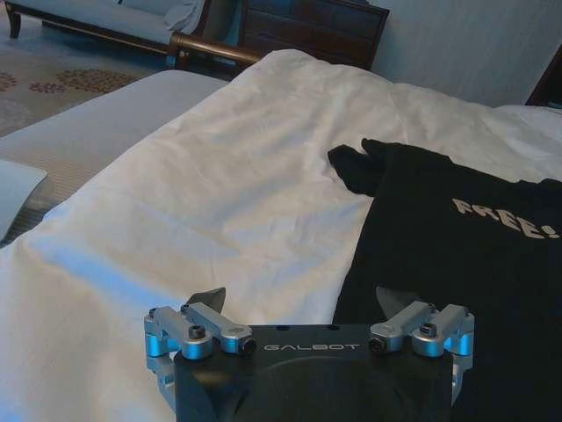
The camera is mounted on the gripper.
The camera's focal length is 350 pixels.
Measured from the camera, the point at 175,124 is 0.58 metres away.
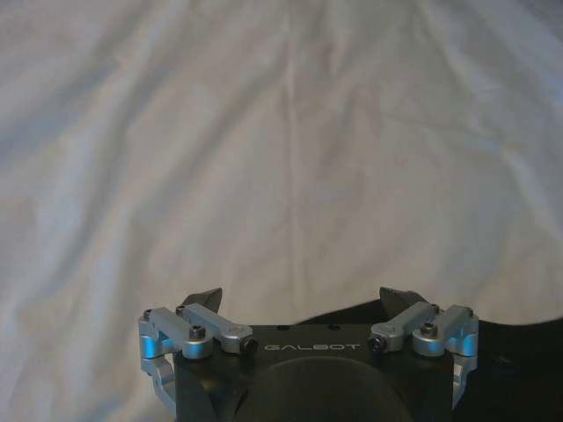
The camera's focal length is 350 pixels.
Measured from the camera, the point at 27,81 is 0.34 metres away.
